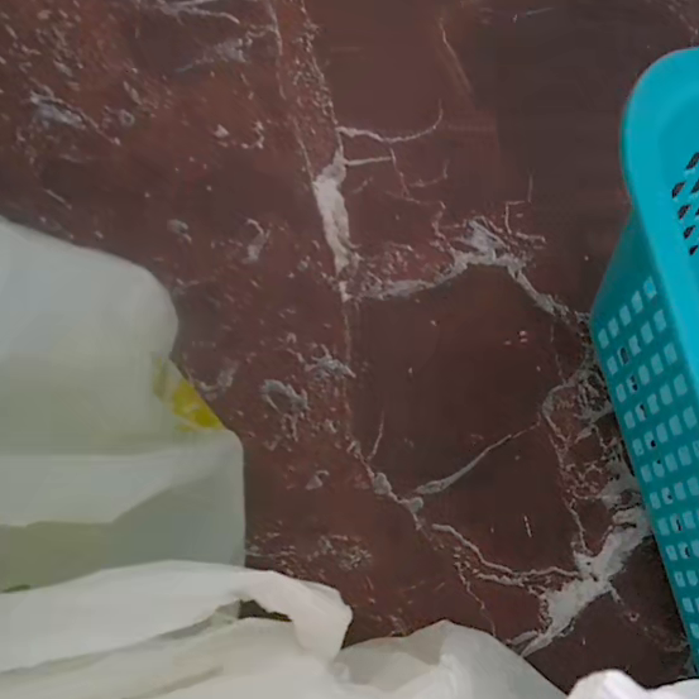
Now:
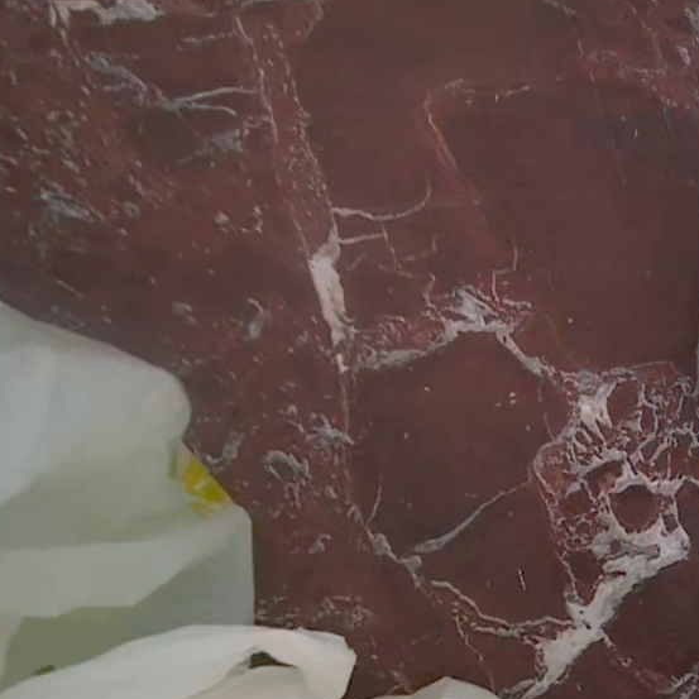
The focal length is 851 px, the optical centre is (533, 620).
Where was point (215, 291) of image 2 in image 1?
[213, 209]
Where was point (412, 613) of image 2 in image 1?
[412, 557]
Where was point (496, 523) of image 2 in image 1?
[502, 467]
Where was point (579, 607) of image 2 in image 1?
[586, 558]
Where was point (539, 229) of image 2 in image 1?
[556, 160]
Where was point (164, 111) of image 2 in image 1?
[163, 16]
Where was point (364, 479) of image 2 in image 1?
[365, 414]
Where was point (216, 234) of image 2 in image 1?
[216, 150]
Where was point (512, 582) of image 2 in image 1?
[517, 528]
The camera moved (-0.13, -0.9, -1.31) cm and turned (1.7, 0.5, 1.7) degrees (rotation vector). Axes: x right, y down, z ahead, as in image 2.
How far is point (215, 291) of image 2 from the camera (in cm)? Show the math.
In image 1: (213, 209)
Lens distortion: small, but non-square pixels can throw off triangulation
Estimated depth ≈ 31.8 cm
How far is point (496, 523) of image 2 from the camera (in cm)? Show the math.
In image 1: (502, 467)
Lens distortion: small, but non-square pixels can throw off triangulation
Estimated depth ≈ 35.5 cm
